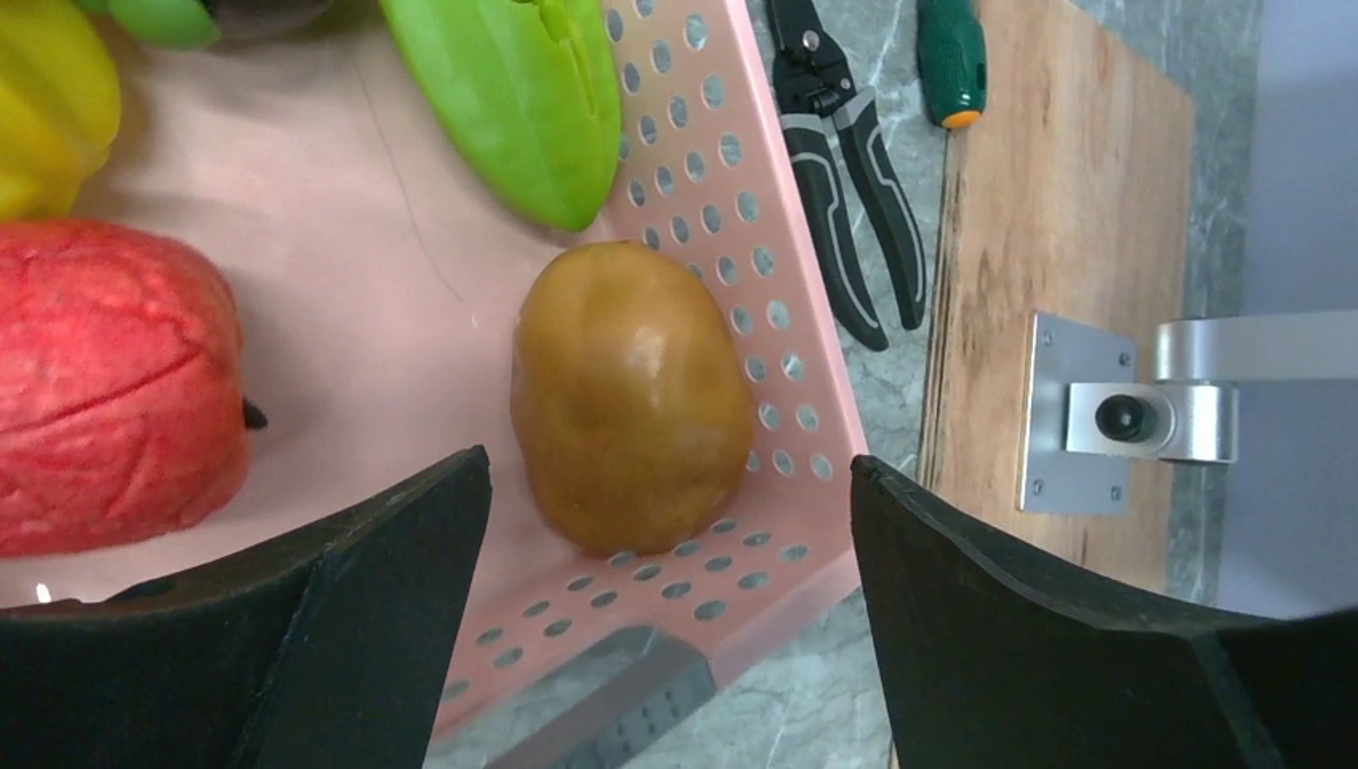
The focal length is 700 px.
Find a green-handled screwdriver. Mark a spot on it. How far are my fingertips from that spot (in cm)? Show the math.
Where the fingertips would meet: at (664, 468), depth: about 14.9 cm
Green-handled screwdriver: at (950, 55), depth: about 30.6 cm
Forward = object depth - fingertip depth = 30.6 - 14.9 = 15.7 cm
Right of the fingertips: about 12.1 cm
Down from the fingertips: about -16.3 cm
Distance = sqrt(forward^2 + right^2 + down^2) = sqrt(15.7^2 + 12.1^2 + (-16.3)^2) = 25.7 cm
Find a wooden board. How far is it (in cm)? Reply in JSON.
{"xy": [1057, 210], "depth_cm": 36.2}
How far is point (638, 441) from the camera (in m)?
0.181
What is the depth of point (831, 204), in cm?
27.8
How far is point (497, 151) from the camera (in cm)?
18.2
